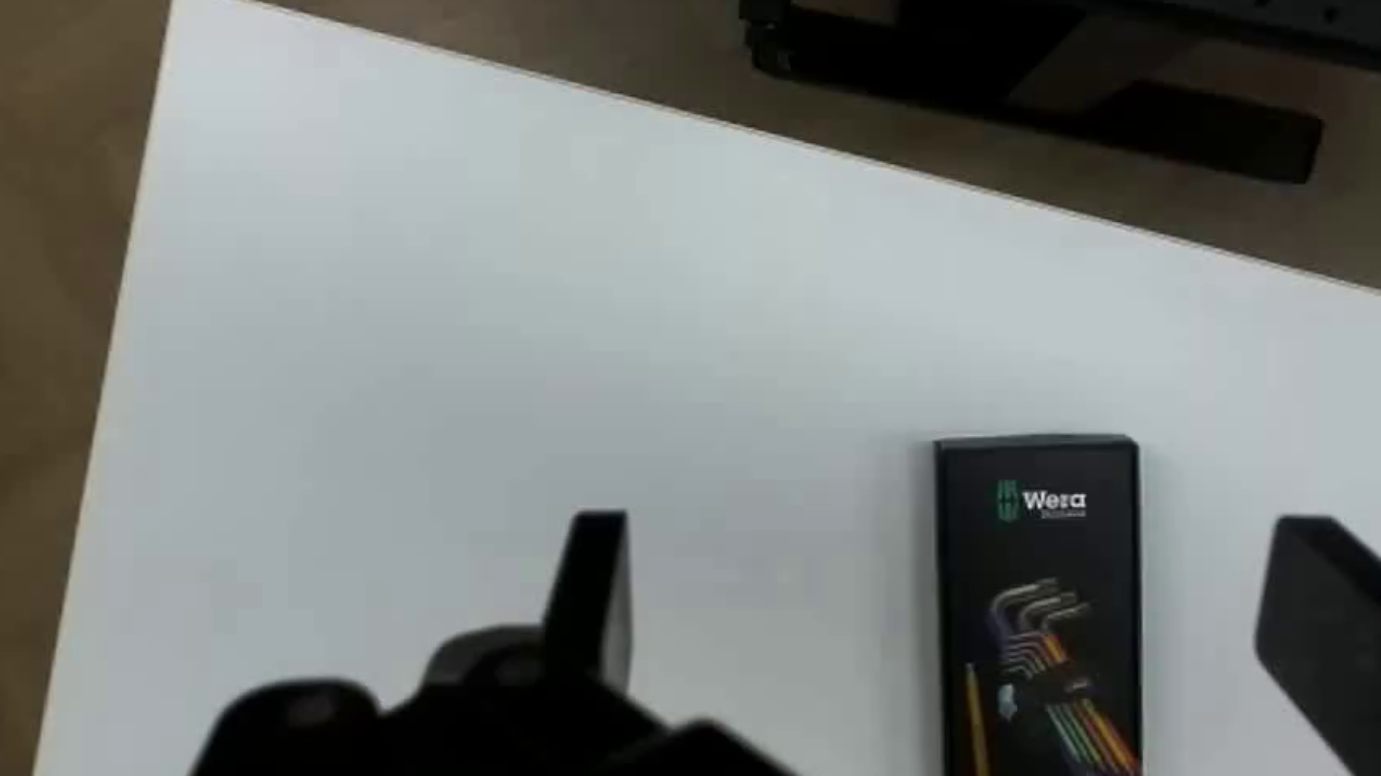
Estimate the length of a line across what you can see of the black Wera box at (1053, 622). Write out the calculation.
True size ≈ 10.0 cm
Edges: (935, 624), (1141, 622)
Size in pixels = √((1141 − 935)² + (624 − 622)²) = 206 px
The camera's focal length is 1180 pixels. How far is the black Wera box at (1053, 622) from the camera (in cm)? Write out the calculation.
Depth = focal length × true size / size in pixels = 1180 × 10.0 / 206 = 57.3 cm
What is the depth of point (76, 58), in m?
1.366
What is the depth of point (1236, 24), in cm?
54.2
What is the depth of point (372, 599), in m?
0.640
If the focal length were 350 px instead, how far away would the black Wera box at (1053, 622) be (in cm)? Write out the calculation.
Depth = focal length × true size / size in pixels = 350 × 10.0 / 206 = 17.0 cm
